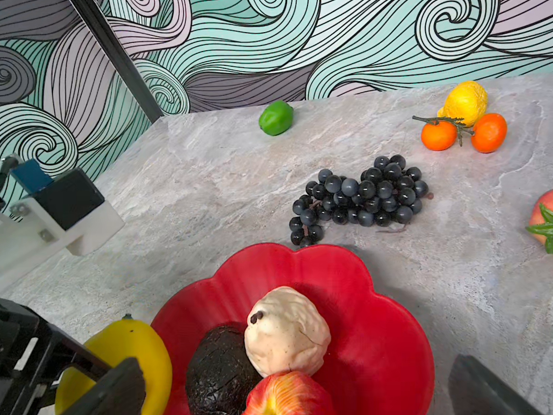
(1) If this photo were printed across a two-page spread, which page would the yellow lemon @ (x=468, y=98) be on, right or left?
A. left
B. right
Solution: B
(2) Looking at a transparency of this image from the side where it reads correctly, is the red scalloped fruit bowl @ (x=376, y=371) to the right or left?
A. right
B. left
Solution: A
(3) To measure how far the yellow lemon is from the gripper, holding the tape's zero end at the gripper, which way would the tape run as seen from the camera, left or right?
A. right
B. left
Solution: A
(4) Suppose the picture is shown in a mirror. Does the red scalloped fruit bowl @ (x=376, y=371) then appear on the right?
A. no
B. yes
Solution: A
